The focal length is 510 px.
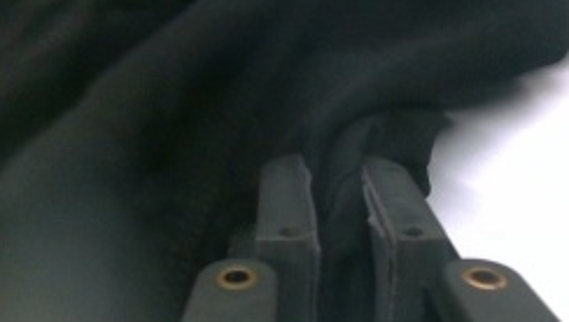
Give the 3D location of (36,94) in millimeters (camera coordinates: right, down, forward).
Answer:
(-70, -19, 142)

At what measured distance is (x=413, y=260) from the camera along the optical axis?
0.235ft

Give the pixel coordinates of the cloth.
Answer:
(141, 38)

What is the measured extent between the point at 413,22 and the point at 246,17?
44 mm

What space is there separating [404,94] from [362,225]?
4.1 centimetres

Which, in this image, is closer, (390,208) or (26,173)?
(390,208)

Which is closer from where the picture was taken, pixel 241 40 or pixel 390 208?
pixel 390 208

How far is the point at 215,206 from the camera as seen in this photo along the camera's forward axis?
0.10m

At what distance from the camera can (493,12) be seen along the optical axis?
130mm

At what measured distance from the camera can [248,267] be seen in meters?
0.07

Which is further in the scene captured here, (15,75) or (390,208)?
(15,75)

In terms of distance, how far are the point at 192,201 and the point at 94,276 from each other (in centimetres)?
2.4

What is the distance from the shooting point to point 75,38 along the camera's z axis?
14.8cm

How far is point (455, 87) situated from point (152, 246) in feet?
0.26

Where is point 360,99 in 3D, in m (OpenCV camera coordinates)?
(0.016, -0.013, 0.110)

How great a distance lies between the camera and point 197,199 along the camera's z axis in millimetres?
104

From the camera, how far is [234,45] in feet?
0.40

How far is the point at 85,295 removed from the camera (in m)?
0.10
